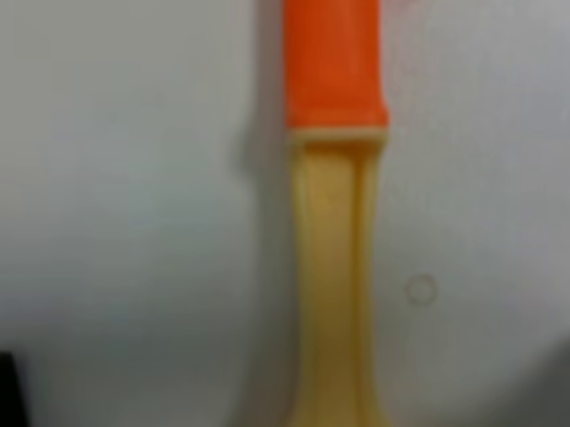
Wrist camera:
### What depth would a depth sensor at the camera report for pixel <91, 75>, in cm?
12.3

### Give me the range from the camera to pixel <117, 160>. In cm, please.
12.4

### What's the camera's distance to pixel <93, 140>, in cm?
12.4

### Camera distance of pixel <238, 396>, in cm?
12.9

### Does the spatula located at <333, 210> lie beyond 20 centimeters of the camera? (yes/no)
No

